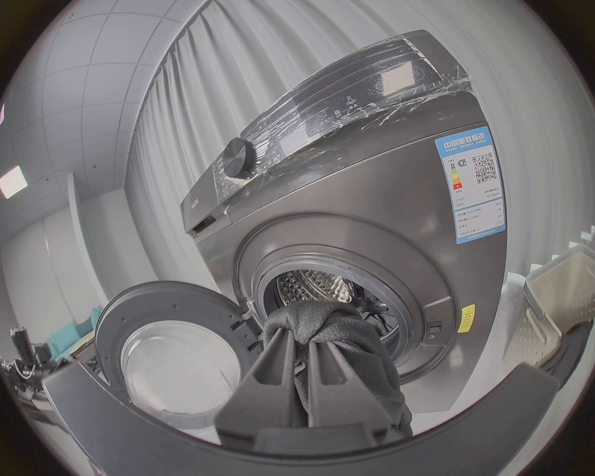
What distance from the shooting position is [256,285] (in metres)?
0.33

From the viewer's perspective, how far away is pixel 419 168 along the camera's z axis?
0.13 m

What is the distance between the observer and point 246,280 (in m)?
0.35

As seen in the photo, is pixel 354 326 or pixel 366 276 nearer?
pixel 354 326

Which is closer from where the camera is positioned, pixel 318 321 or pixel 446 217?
pixel 318 321

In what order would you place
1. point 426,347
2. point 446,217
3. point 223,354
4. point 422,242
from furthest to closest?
point 223,354 → point 426,347 → point 422,242 → point 446,217

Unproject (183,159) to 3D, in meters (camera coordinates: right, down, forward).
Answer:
(-0.950, -0.652, 1.082)

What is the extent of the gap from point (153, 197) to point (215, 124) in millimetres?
1560

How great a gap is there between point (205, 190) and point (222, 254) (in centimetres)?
14.5

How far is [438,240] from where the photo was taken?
141 mm

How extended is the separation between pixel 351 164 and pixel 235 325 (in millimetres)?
408

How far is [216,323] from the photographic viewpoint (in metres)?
0.32

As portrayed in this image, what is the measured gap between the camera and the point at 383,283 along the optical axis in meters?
0.20

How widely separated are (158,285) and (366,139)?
0.44m

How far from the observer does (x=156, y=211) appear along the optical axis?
165.4 centimetres

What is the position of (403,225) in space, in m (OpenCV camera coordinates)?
(0.115, -0.014, 0.156)

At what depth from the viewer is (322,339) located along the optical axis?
6.5 cm

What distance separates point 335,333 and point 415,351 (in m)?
0.28

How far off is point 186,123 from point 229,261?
1.36 m

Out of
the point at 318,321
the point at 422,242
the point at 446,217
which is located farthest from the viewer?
the point at 422,242

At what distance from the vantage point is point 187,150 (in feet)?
3.38

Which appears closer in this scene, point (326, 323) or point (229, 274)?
point (326, 323)

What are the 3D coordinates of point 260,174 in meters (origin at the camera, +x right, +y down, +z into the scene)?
(-0.050, -0.084, 0.204)
